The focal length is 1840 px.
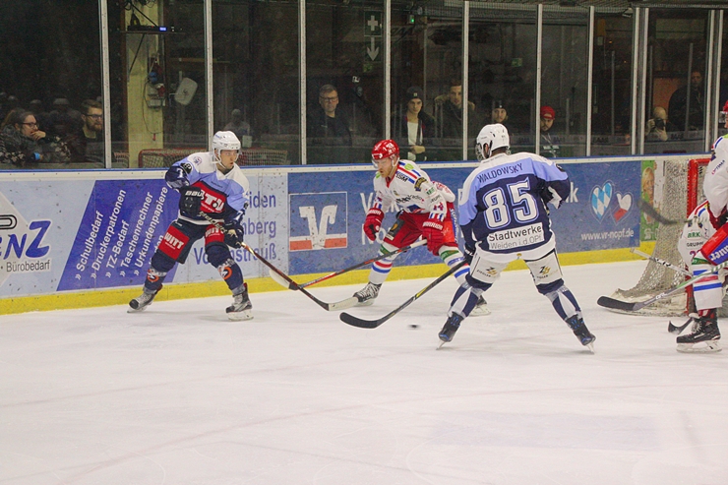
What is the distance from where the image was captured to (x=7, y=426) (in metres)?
6.70

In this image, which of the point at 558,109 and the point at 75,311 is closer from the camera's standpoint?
the point at 75,311

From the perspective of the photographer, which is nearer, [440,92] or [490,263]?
[490,263]

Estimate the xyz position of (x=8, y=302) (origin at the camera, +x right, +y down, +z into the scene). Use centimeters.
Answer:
(-213, 36, 1102)

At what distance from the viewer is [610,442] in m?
6.29

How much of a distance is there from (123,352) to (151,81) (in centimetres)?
472

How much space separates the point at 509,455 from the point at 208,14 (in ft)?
27.4

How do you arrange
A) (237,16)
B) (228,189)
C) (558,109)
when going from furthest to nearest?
(558,109) → (237,16) → (228,189)

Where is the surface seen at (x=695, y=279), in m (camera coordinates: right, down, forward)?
(1.63, 0.18, 9.03)

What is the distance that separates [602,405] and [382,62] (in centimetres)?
848

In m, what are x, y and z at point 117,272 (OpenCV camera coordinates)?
(-1.58, 0.19, 11.75)

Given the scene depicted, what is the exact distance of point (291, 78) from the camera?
48.0 feet

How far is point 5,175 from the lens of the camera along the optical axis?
10977 mm

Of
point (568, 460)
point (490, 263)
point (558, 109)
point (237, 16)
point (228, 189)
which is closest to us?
point (568, 460)

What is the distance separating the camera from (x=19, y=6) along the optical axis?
1295 cm

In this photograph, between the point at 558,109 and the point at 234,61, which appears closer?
the point at 234,61

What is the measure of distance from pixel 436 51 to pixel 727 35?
13.9ft

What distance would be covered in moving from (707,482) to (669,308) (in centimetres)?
597

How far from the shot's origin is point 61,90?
1291 centimetres

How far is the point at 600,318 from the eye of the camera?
11102 millimetres

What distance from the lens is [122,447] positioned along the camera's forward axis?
6.17 m

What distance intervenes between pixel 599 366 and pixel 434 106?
7.59 metres

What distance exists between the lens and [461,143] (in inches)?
634
